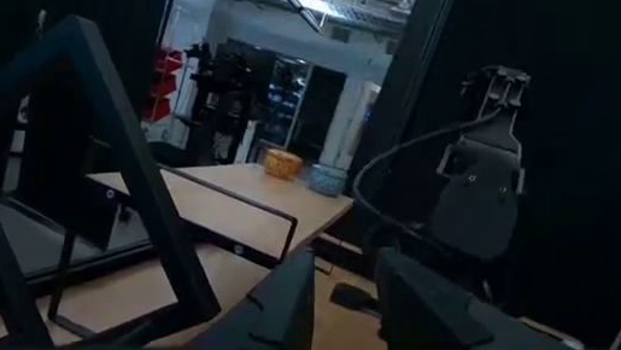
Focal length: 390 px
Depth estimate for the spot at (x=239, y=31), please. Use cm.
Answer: 448.6 cm
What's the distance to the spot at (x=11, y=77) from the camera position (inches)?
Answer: 10.1 in
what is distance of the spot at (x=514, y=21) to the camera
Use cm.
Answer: 104.3 cm
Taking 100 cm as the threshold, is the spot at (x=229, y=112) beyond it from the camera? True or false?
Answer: True
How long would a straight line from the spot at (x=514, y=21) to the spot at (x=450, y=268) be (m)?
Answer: 0.935 m
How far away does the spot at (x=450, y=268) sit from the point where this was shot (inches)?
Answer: 14.1 in
